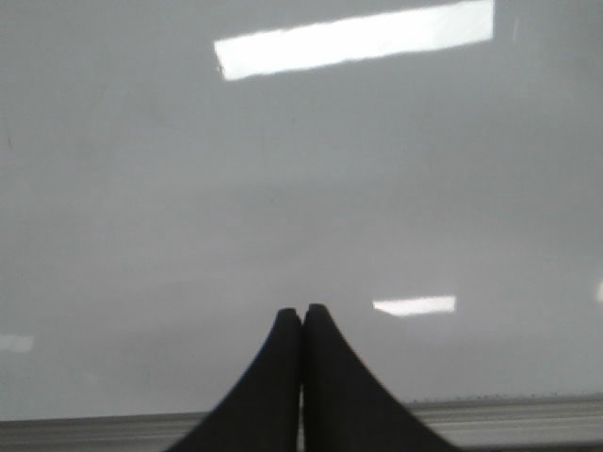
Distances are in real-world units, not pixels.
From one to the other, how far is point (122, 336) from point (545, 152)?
8.56 inches

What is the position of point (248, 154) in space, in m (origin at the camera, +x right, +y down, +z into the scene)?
(-0.028, -0.030, 0.224)

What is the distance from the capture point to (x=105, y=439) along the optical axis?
216 mm

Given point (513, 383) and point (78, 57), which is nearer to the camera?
point (513, 383)

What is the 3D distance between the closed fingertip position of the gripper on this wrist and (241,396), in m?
0.043

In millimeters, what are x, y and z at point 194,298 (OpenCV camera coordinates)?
(-53, 39, 222)

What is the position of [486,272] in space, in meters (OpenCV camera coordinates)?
(0.084, 0.026, 0.216)

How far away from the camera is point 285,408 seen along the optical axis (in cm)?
7.2

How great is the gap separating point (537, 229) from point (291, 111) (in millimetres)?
128

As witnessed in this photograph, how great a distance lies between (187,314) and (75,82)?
127 mm

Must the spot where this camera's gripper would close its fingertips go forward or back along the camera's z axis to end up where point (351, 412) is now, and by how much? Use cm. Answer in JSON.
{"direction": "back", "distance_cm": 4.7}

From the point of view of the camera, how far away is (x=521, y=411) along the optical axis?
0.651ft

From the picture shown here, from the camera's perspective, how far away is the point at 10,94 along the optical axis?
232 millimetres

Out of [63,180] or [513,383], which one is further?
[63,180]

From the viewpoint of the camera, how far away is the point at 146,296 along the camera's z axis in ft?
0.731

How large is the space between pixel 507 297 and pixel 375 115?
0.344 feet

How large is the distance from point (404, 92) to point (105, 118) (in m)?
0.146

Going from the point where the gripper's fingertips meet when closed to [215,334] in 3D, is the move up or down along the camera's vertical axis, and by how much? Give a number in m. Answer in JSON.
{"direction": "down", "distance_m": 0.025}

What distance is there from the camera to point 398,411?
7.1 centimetres

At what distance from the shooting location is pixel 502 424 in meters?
0.197

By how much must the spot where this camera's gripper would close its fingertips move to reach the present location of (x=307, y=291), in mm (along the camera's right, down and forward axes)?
(0, 4, 103)

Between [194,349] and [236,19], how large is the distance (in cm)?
16.2

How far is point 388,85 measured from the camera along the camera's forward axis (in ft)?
0.727

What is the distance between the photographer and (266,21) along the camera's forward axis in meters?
0.228
